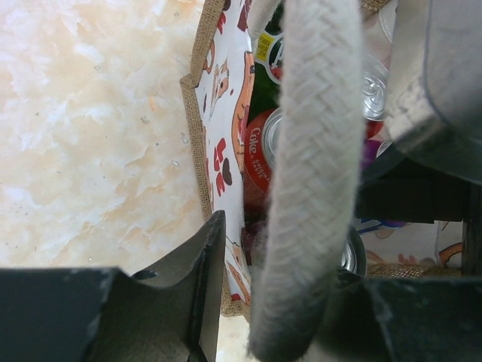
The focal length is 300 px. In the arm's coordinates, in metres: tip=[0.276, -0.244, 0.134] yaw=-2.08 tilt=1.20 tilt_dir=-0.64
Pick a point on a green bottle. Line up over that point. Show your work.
Green bottle: at (268, 58)
Going straight down, the gripper lands at: (204, 241)
Error right in the image ≈ 0.013 m
Error up in the image ≈ 0.100 m
Image right, in the arm's axes = (cos(yaw), sin(yaw)) = (cos(-2.08), sin(-2.08)) = (-0.487, -0.873)
Image up, in the arm's axes = (-sin(yaw), cos(yaw)) = (0.873, -0.487)
Move = error right × image right + error up × image up = 0.013 × (-0.487, -0.873) + 0.100 × (0.873, -0.487) = (0.081, -0.060) m
Goal = tip + move = (0.276, -0.244) + (0.081, -0.060) = (0.357, -0.304) m
Length of the move = √(0.081² + (-0.060)²) = 0.101 m
Lined up already (within 0.02 m)? 0.101 ≥ 0.02, so no
